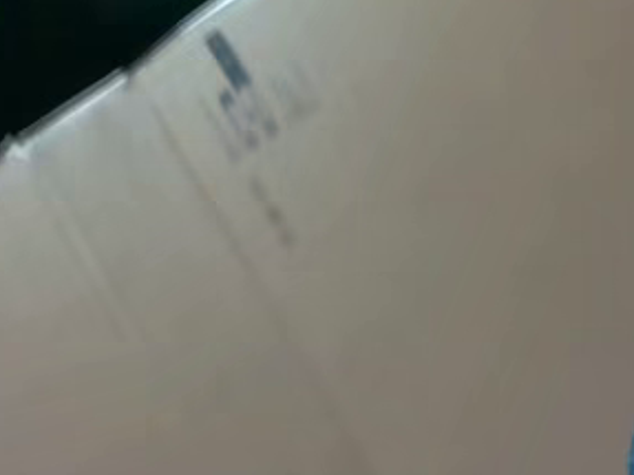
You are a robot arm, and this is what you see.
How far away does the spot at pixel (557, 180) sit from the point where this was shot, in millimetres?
686 millimetres
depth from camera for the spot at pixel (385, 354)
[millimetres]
713 millimetres
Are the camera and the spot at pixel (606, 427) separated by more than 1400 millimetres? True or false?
false
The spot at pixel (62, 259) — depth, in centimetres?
74.8 centimetres
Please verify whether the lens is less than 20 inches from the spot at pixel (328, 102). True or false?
false
